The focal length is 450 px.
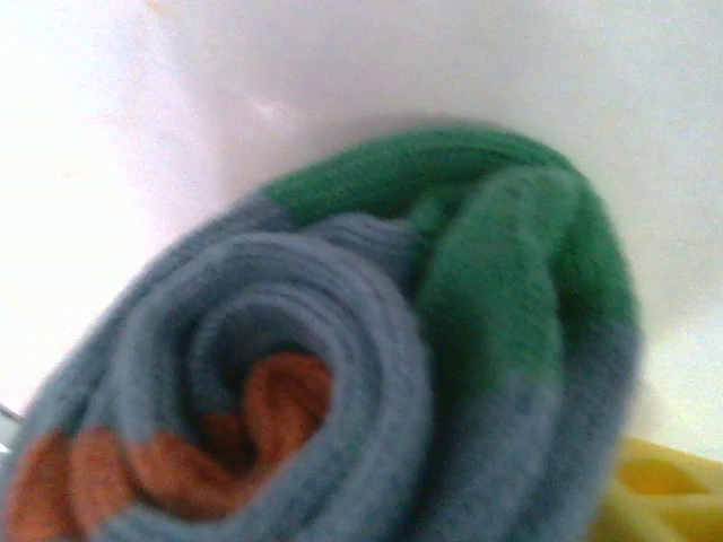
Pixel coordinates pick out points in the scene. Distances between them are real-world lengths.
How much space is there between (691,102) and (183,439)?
80 millimetres

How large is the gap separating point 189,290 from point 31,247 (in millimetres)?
58

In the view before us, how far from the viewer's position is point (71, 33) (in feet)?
0.223

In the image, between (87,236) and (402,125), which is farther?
(87,236)

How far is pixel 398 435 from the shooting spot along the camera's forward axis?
0.053m

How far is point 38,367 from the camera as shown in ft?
0.420

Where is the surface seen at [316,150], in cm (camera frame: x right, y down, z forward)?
(-0.7, -1.9, 6.9)

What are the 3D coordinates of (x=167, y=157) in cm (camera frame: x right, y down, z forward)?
(-3.4, -2.0, 7.6)

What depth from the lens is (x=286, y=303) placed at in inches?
2.53

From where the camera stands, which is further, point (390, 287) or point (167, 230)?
point (167, 230)

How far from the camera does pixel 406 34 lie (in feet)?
0.186

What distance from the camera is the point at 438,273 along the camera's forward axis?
0.060m

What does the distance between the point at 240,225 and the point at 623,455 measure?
7.2 centimetres

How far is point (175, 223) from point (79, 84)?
2.7 cm

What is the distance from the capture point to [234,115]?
69 mm

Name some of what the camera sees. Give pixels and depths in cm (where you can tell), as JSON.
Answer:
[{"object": "white table", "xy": [452, 69], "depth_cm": 5.8}, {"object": "rolled sock", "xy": [340, 372]}]

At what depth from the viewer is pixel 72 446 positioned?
0.211 feet

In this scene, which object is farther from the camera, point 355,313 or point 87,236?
point 87,236
